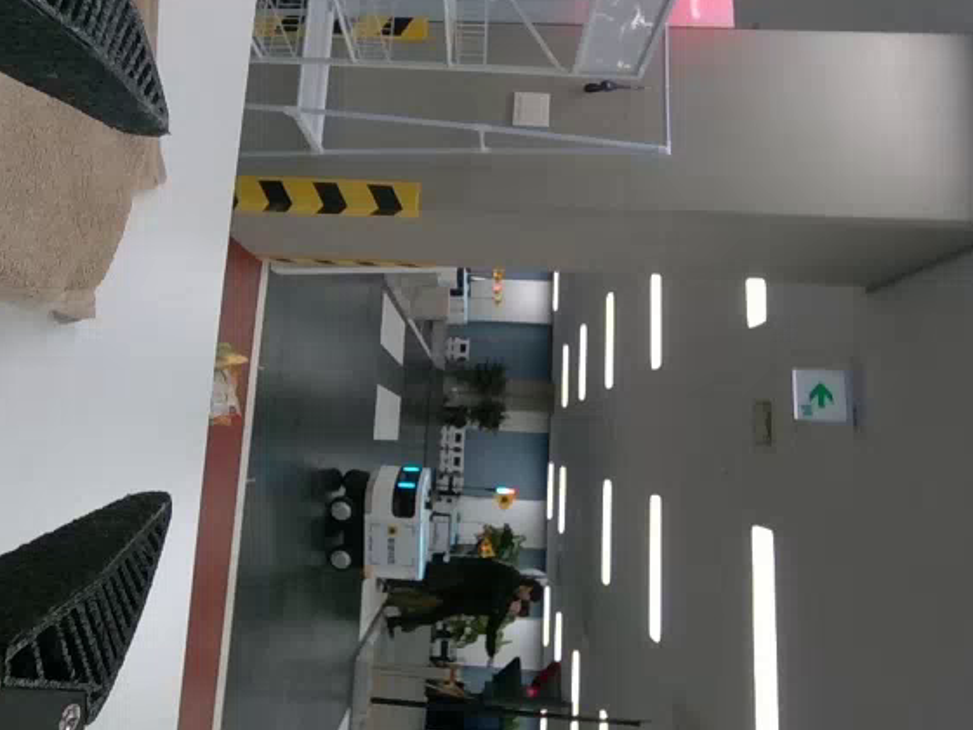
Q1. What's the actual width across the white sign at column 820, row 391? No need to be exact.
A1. About 23 cm across.

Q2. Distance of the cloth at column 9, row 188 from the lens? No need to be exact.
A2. The cloth at column 9, row 188 sits about 29 cm away.

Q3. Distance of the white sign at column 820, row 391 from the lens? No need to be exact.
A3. Estimated at 300 cm.

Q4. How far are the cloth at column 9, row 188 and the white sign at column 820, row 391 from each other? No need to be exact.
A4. Straight line: 330 cm.

